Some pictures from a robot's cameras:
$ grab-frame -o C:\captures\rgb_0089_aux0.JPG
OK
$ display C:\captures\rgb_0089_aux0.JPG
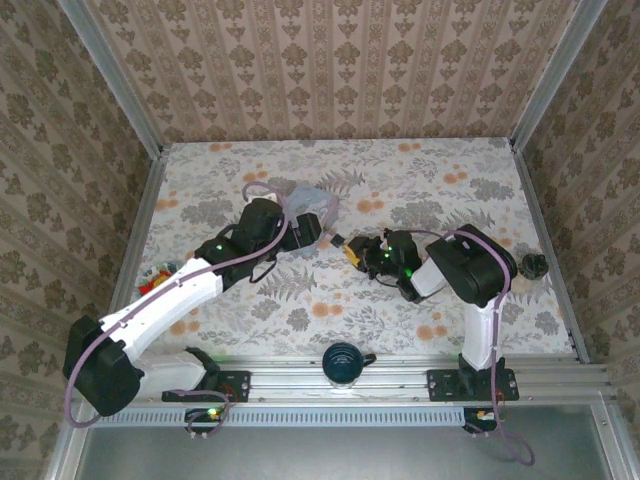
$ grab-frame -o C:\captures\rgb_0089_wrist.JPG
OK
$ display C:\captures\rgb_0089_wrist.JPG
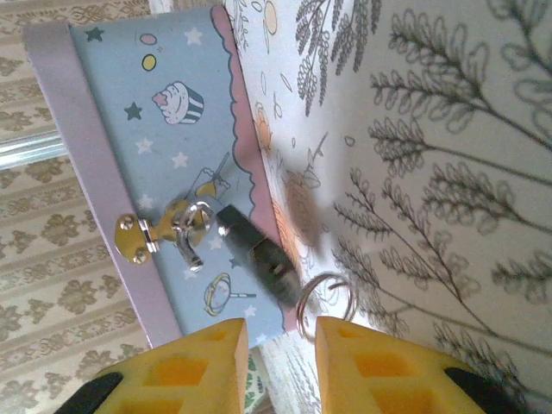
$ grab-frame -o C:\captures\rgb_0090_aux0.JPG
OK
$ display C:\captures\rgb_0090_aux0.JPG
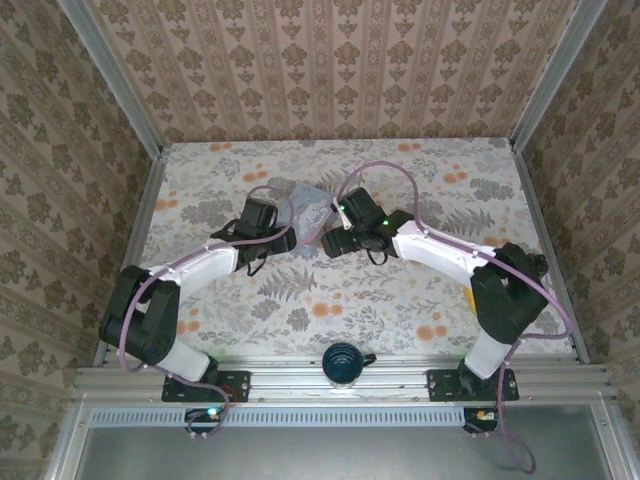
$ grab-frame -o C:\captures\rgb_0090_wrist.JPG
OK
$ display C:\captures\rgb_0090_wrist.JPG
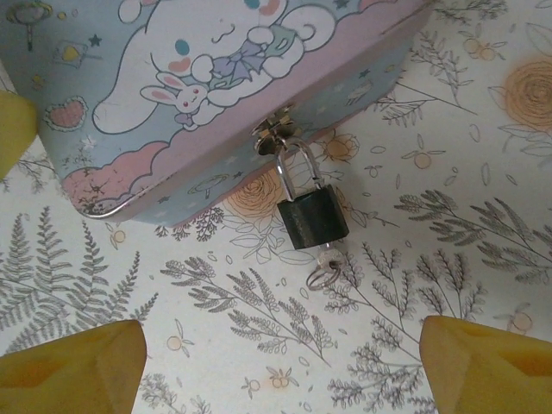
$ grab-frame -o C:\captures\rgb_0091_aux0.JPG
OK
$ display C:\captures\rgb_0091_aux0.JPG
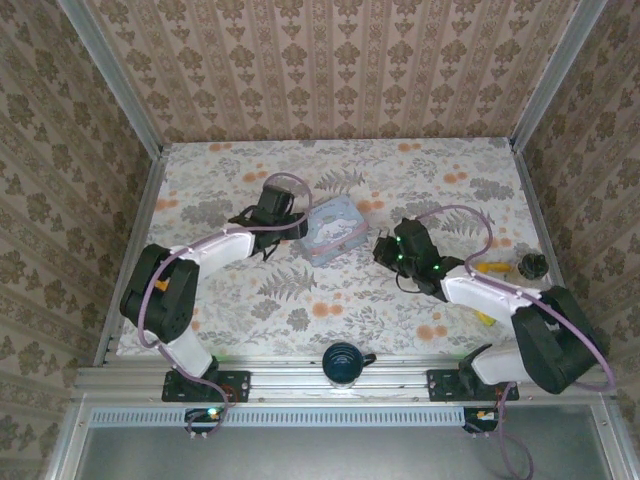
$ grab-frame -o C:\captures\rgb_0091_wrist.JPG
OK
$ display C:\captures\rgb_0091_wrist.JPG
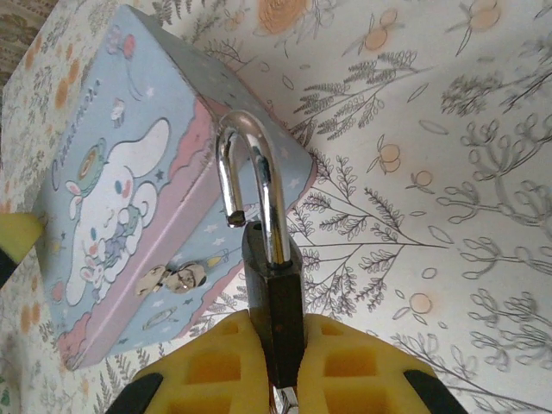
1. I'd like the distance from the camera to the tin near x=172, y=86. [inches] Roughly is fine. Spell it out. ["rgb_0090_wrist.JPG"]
five inches
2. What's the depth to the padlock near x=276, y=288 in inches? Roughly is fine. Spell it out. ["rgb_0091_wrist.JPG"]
three inches
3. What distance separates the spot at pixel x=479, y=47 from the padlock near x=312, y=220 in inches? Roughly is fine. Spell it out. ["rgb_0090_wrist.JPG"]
six inches
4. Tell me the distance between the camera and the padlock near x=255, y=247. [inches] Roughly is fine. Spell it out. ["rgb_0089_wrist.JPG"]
four inches
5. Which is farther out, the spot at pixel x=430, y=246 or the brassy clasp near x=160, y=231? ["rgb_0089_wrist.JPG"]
the brassy clasp near x=160, y=231
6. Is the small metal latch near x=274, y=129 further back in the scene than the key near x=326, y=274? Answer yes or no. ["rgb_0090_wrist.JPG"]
no
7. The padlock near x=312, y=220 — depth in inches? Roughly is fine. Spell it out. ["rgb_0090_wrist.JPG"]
seven inches
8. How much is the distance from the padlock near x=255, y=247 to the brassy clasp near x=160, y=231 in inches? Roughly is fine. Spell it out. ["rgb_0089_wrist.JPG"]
two inches
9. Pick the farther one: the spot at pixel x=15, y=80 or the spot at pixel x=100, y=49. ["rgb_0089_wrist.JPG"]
the spot at pixel x=15, y=80
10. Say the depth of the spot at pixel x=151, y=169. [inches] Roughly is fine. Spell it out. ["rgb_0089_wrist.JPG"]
five inches
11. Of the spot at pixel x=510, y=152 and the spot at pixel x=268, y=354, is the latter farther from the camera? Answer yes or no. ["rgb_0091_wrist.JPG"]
no
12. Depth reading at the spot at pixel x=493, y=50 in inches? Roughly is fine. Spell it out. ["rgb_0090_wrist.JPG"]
eight inches
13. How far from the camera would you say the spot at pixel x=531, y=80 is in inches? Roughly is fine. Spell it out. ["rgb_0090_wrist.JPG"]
eight inches
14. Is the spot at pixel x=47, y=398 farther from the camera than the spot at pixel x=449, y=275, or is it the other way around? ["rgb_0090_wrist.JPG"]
the spot at pixel x=449, y=275
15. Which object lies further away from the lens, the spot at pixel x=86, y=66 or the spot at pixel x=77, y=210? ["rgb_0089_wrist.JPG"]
the spot at pixel x=77, y=210
